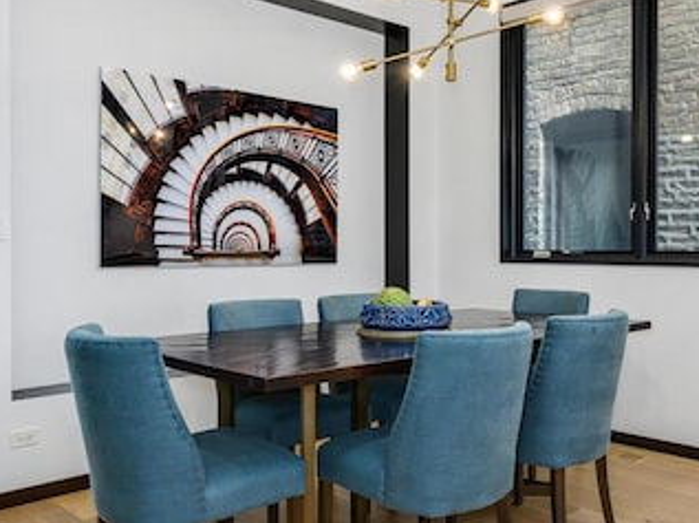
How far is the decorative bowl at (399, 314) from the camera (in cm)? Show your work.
Endpoints: (358, 317), (452, 317)
True size ≈ 36.8 cm
Size in the image = 452 - 358 = 94 px
Focal length ≈ 740 px
Distance = focal length * true size / size in the image = 740 * 36.8 / 94 = 289.7 cm
